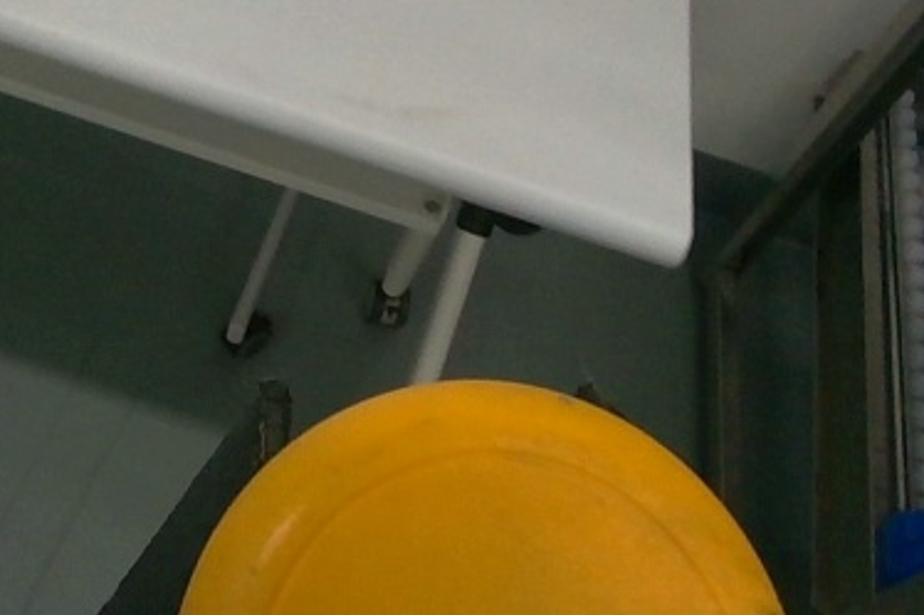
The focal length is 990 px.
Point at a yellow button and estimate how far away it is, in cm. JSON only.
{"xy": [490, 579], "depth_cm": 6.4}
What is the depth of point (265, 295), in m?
1.27
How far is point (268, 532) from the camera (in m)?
0.06
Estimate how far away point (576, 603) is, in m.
0.06
